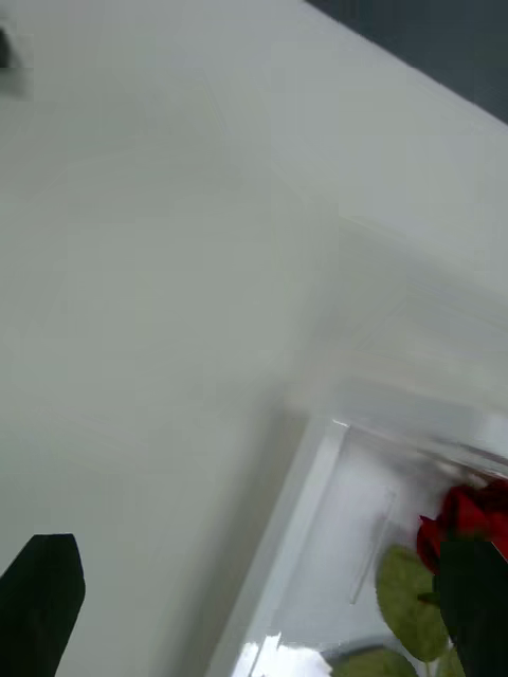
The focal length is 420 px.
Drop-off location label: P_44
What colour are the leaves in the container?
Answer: Green
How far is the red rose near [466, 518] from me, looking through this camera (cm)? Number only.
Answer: 25.4
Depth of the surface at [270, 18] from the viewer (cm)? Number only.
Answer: 27.0
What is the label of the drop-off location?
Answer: P_44
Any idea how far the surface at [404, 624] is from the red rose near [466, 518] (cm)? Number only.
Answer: 7.9
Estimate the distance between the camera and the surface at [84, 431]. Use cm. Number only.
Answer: 24.9
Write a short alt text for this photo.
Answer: Flower in a container on a pale surface
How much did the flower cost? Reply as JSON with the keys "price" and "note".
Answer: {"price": null, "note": "The photo doesn't show what the flower cost."}
